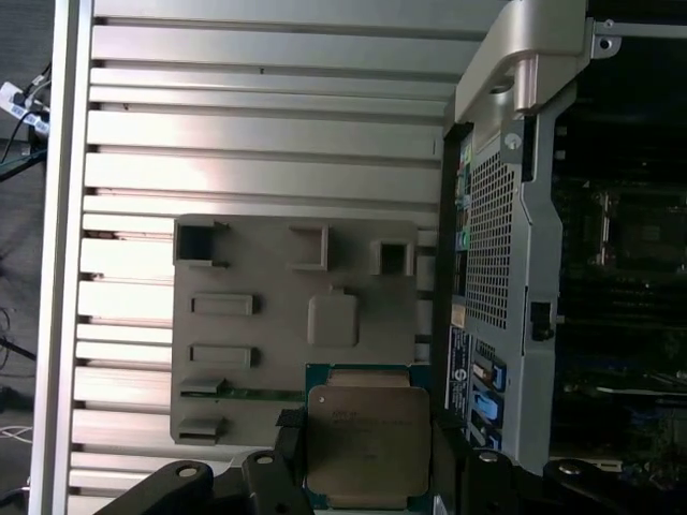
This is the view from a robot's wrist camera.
### In this picture, how far from the camera is the spot at pixel (419,200) in millimetres? Reply in plain English.
384mm.

### I want to know how far the spot at pixel (537,447) is from the camera. Measure in millimetres. Reply in plain English.
Its depth is about 214mm.

### The spot at pixel (85,107) is how far from the camera in millimetres? Reply in plain English.
Somewhere near 388mm.

